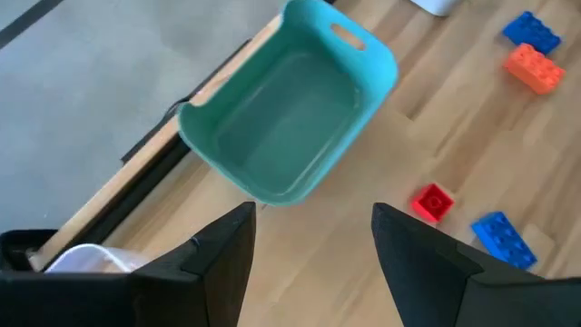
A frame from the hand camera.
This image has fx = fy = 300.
If the robot kept only the left half of the image, would the red block at column 432, row 203 still be visible?
1: no 2: yes
1

If the photo were cut along a vertical line running between the orange brick at column 527, row 64 and the red block at column 432, row 203, which piece would hold the red block at column 432, row 203, the right or left one?
1: left 2: right
1

To slide the orange brick at column 527, row 64 away from the centre of the photo, which side of it should you push on, right or left?
1: left 2: right
1

